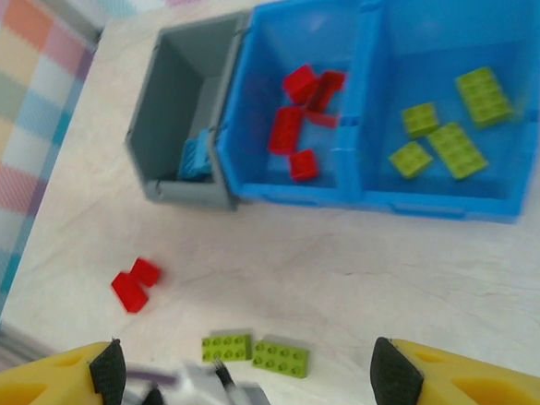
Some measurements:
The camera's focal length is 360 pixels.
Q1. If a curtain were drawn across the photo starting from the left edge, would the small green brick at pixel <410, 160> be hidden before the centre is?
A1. no

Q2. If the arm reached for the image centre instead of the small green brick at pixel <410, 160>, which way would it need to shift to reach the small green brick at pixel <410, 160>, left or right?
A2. right

